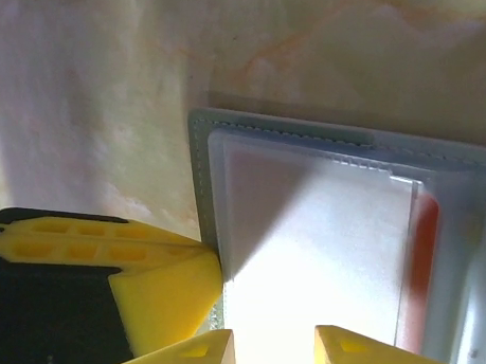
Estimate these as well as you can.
As the crow flies, point <310, 155> to the red-orange card seen at <419, 249> is 3.1 centimeters.
Relative to the camera, the red-orange card seen at <419, 249> sits at a depth of 8.2 centimeters.
The distance between the camera and point <310, 155> comes out to 9.5 centimeters.
